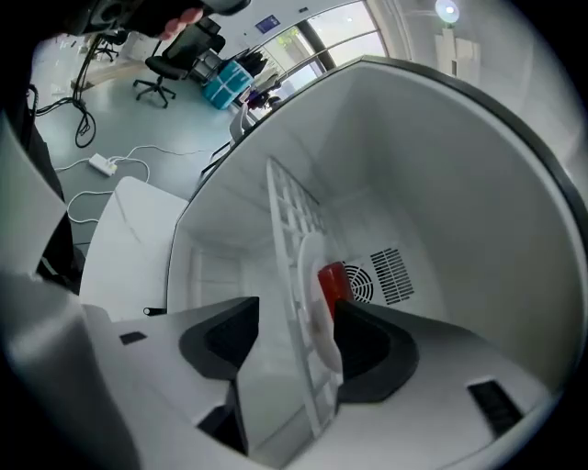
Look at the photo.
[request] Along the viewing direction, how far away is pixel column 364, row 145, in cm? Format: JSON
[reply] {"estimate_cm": 16.5}
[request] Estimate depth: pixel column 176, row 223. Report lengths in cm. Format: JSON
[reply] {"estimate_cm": 27.4}
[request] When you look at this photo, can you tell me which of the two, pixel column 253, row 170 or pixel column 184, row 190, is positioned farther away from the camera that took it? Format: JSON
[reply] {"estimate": "pixel column 184, row 190"}
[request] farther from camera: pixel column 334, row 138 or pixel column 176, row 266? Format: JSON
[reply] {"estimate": "pixel column 176, row 266"}
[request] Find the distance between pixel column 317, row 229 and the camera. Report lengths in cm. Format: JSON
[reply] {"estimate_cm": 21.5}
